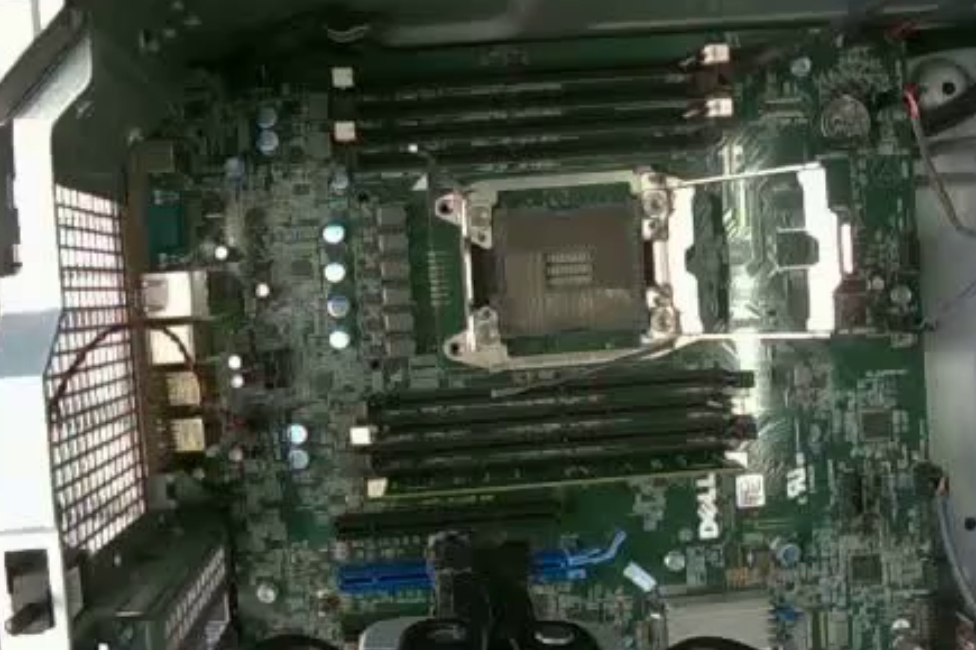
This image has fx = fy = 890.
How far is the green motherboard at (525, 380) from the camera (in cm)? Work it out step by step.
True span ~ 29.3 cm
Edge pixels: (185, 397), (920, 362)
Span in pixels = sqrt((920 - 185)**2 + (397 - 362)**2) = 736 px
Distance = focal length * true span / span in pixels = 890 * 29.3 / 736 = 35.4 cm
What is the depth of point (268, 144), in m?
0.34
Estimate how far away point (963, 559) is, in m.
0.36
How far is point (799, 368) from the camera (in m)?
0.35
